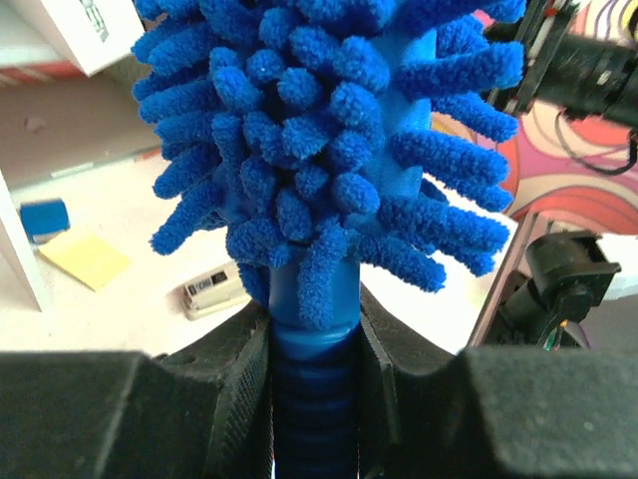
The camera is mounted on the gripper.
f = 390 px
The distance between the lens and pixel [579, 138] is 65 centimetres.
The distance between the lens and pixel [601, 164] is 65 centimetres.
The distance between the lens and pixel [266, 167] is 8 centimetres.
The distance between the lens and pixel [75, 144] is 54 centimetres.
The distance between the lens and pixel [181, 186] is 10 centimetres.
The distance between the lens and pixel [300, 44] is 7 centimetres.
